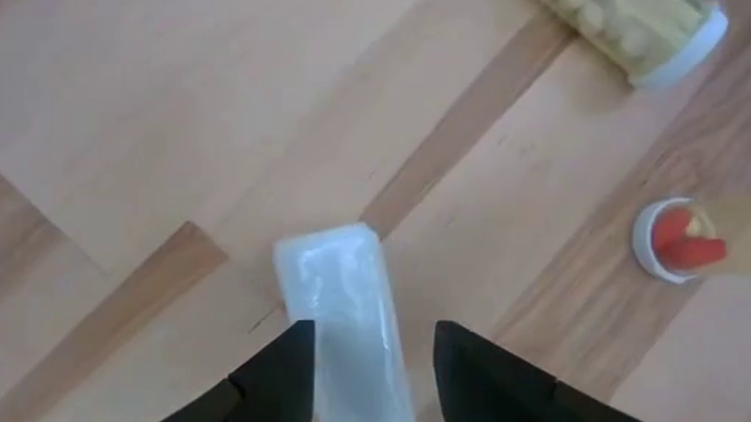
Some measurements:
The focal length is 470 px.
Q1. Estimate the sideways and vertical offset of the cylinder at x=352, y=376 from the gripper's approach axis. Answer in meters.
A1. left: 0.004 m, then down: 0.021 m

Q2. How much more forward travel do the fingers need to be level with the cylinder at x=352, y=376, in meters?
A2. 0.016 m

